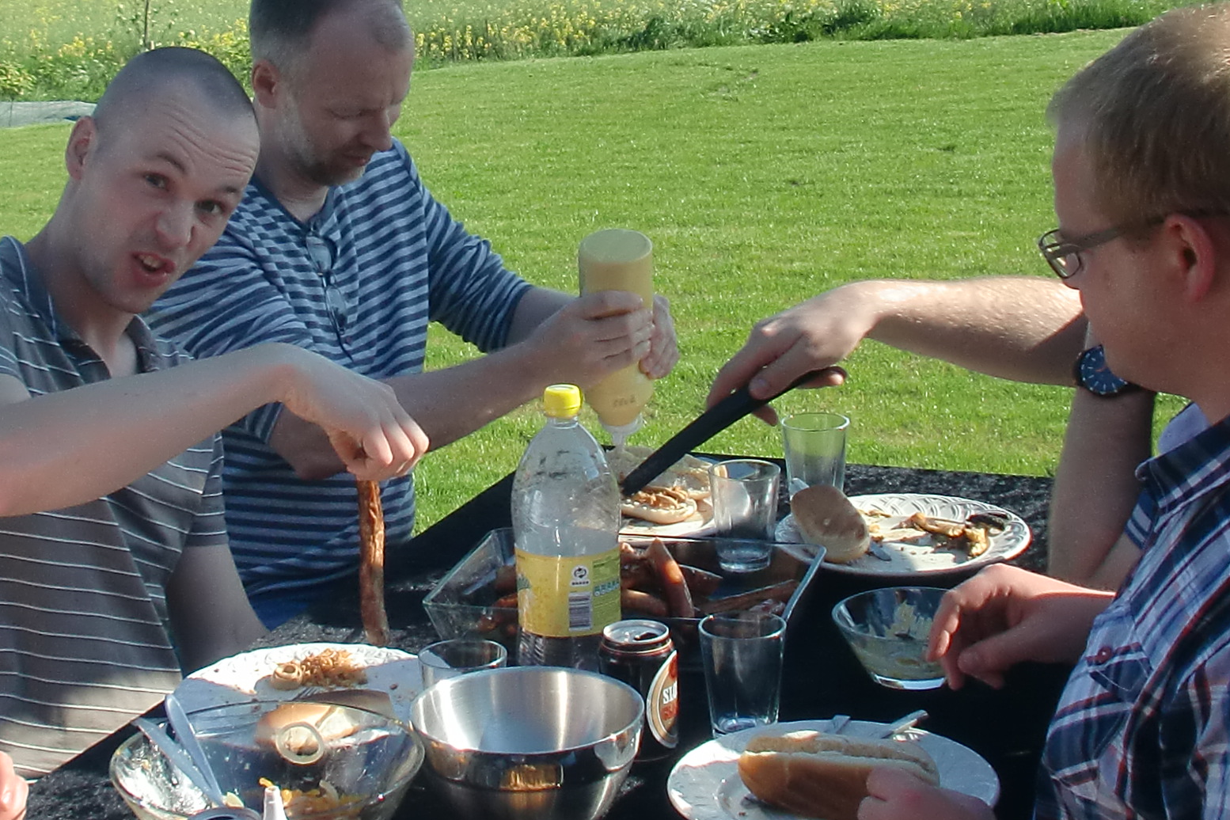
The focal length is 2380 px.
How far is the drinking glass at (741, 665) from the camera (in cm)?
206.0
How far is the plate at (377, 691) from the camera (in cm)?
222.7
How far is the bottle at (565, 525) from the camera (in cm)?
213.2
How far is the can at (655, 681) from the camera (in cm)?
208.0
